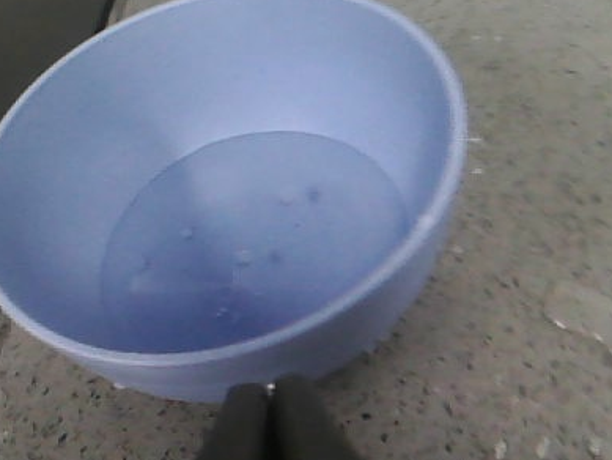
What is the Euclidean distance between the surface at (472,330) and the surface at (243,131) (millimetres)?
116 millimeters
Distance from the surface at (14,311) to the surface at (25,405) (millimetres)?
82 millimeters
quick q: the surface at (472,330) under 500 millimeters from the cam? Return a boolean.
true
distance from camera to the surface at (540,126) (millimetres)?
301 millimeters
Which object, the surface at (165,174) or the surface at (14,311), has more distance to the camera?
the surface at (165,174)
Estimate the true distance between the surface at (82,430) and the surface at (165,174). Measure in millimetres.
99 millimeters
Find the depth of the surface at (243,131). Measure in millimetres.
301 millimeters
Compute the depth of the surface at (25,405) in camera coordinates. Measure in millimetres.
265 millimeters
